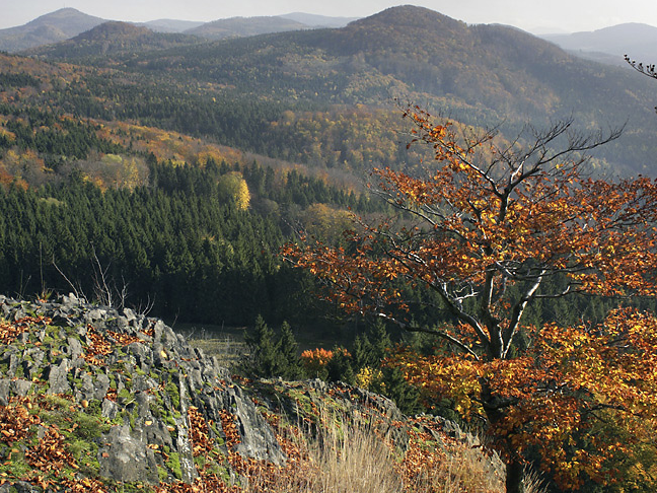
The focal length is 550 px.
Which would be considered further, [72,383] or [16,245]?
[16,245]

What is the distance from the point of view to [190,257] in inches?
2176

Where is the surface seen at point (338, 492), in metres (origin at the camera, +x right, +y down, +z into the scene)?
(0.09, 2.31, 5.07)

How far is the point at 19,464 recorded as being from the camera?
581 centimetres

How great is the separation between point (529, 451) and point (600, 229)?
71.1 feet

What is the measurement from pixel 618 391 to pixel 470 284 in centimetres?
390

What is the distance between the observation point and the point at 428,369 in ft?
32.1

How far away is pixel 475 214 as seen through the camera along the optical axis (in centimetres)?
1026

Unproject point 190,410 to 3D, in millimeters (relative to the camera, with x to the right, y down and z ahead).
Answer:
(-2317, 2742, 8878)

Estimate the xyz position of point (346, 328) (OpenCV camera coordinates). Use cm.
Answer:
(157, 770, 5155)

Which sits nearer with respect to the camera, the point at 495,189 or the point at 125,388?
the point at 125,388

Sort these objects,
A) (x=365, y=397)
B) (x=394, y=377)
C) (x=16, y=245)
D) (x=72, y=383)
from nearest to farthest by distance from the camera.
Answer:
(x=72, y=383), (x=365, y=397), (x=394, y=377), (x=16, y=245)

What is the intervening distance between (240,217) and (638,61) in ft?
217

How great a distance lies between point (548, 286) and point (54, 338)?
46.0 metres

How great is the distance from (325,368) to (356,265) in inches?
818

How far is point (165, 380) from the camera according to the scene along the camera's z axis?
365 inches

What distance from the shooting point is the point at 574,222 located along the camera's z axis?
10.2 m

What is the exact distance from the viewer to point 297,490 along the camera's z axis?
521cm

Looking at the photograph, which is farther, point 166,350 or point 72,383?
point 166,350

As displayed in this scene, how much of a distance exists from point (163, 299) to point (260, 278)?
1164cm

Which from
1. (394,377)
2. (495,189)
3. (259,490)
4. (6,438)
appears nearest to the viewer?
(259,490)

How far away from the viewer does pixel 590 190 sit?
10555mm

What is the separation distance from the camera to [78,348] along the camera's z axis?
8947mm
